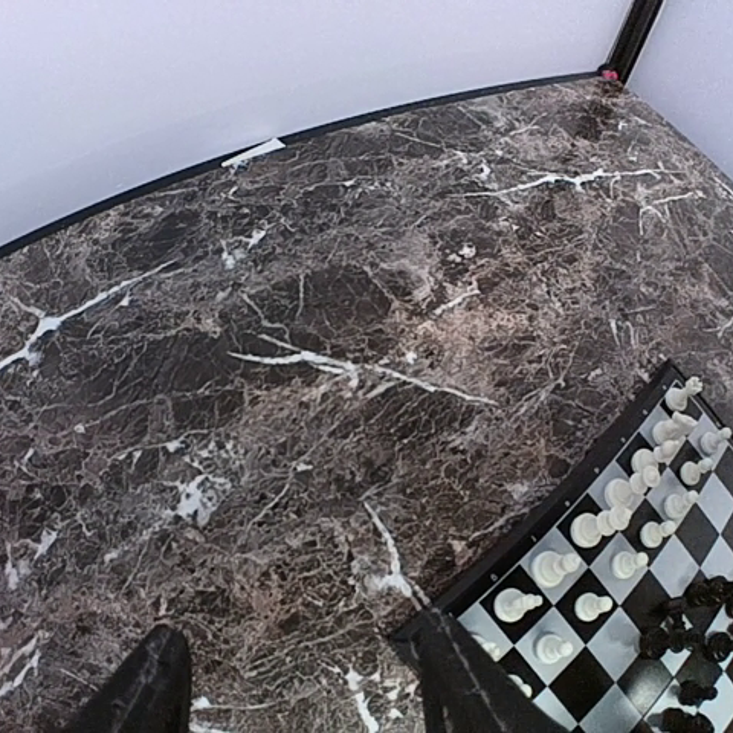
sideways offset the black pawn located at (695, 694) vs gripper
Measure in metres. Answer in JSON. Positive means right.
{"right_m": 0.229}
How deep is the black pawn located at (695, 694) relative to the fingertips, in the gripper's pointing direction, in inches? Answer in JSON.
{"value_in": 1.7}
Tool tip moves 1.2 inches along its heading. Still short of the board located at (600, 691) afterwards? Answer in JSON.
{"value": true}
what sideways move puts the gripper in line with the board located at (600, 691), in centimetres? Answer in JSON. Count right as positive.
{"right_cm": 16.4}
